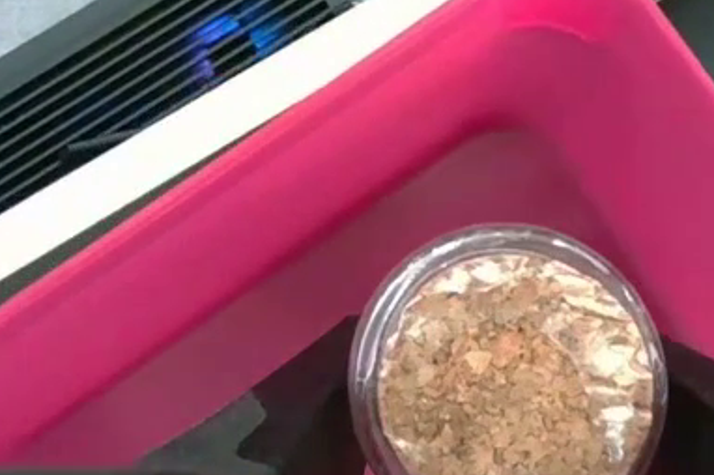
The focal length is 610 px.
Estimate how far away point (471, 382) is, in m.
0.08
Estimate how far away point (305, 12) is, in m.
0.47
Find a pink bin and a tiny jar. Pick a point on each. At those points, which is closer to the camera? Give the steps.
Pink bin: at (516, 133), depth ≈ 15.9 cm
Tiny jar: at (509, 380), depth ≈ 7.6 cm
Depths: 7.6 < 15.9
Closer to the camera: tiny jar
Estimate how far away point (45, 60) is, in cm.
47.2
